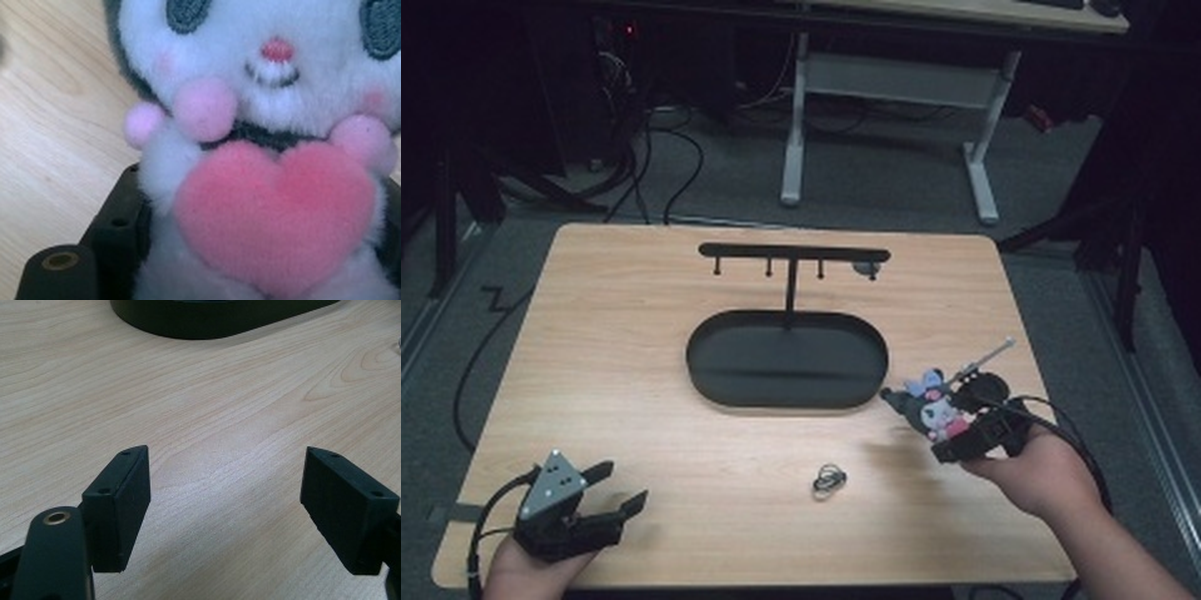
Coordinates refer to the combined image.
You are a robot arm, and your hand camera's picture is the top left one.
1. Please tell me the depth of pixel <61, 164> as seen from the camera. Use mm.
182
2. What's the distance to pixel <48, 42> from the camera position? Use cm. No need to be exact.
18
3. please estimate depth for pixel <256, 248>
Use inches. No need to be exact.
3
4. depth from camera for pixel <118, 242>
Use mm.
75
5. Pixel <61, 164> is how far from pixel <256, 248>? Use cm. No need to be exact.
13
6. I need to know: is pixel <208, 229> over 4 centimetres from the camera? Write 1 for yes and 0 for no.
1
